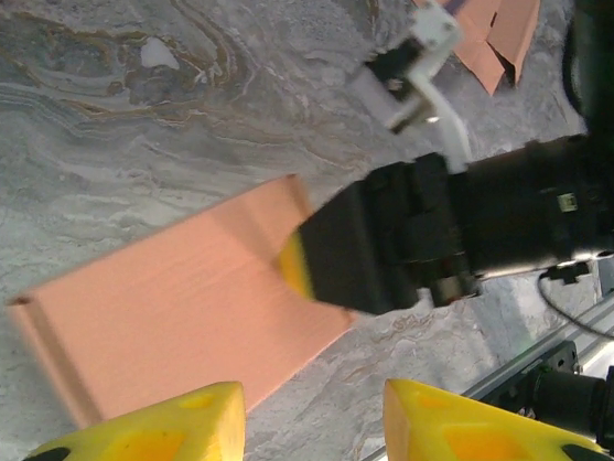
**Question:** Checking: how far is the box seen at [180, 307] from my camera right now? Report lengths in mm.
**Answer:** 201mm.

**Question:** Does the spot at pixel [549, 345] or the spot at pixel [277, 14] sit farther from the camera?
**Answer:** The spot at pixel [549, 345].

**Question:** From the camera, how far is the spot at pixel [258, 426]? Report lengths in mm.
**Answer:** 268mm.

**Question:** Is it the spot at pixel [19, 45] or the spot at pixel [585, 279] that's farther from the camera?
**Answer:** The spot at pixel [585, 279].

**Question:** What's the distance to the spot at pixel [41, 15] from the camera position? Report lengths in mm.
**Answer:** 214mm.

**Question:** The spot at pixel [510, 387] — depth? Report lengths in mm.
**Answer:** 434mm.

